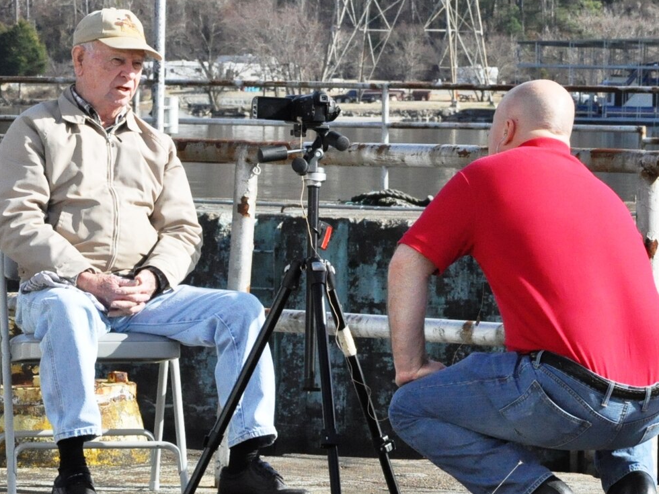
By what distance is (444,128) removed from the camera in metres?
15.0

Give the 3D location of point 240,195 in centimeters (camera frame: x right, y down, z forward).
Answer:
(-27, -16, 606)

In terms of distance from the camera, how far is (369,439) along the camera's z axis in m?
9.04

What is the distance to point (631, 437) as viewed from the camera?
4.12 m

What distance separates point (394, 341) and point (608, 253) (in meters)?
0.50

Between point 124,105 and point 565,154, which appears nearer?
point 565,154

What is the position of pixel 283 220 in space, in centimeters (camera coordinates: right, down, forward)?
(-21, -12, 908)

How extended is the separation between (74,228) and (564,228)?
193cm

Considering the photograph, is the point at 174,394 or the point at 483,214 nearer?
the point at 483,214

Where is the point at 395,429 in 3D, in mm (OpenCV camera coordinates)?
(148, 412, 4460)

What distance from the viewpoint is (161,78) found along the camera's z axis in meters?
14.3

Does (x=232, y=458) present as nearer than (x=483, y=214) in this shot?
No

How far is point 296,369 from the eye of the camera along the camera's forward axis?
9.12 meters

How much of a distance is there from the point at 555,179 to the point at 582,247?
183 millimetres

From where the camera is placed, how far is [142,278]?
5488 millimetres

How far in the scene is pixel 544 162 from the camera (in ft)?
13.7

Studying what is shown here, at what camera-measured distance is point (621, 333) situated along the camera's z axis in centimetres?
400

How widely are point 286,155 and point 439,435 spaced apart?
1245 millimetres

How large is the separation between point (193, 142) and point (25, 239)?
96 centimetres

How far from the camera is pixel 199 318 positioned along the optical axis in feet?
17.8

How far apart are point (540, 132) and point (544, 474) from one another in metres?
0.76
